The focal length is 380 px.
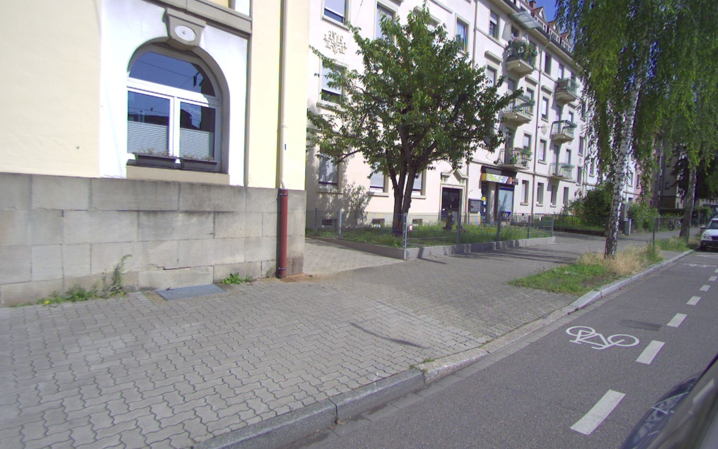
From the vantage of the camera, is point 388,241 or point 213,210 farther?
point 388,241

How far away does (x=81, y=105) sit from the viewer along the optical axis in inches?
190

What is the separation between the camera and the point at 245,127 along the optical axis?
6.44 meters

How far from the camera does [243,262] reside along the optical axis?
643 cm

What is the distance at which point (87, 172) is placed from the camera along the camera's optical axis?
493 cm

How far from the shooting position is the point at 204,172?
6014mm

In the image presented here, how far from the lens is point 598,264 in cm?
959

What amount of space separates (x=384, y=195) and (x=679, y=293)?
1153cm

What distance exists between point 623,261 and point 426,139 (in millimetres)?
6099

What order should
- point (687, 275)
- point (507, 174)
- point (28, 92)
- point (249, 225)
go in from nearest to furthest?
point (28, 92) < point (249, 225) < point (687, 275) < point (507, 174)

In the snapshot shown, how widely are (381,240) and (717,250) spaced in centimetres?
1643

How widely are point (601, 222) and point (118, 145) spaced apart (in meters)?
28.4

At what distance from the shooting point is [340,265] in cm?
827

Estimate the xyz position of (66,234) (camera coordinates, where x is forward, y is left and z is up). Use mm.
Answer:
(4743, 3654, -118)

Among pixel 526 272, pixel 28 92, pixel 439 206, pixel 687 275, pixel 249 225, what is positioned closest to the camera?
pixel 28 92

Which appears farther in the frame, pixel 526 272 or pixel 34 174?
pixel 526 272

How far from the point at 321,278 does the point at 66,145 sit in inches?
166

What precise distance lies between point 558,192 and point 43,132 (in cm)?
3438

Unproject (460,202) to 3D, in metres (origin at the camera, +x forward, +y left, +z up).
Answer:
(22.37, -5.97, 1.28)

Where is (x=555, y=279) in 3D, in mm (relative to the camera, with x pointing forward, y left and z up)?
(7807, -4005, -1091)

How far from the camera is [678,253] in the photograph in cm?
1475

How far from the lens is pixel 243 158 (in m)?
6.48
